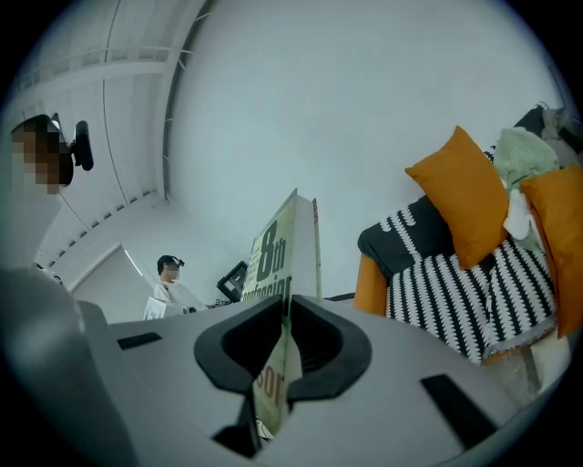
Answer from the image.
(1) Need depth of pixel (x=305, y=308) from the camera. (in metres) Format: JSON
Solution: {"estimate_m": 0.084}
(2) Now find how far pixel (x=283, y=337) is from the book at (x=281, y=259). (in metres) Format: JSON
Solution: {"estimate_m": 0.071}
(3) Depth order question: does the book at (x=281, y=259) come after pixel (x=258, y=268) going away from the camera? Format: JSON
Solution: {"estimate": false}
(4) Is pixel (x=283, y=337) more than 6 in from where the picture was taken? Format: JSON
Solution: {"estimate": false}
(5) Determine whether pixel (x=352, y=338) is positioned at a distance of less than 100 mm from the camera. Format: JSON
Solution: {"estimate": true}
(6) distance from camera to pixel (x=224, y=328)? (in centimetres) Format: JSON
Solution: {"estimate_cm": 5.9}
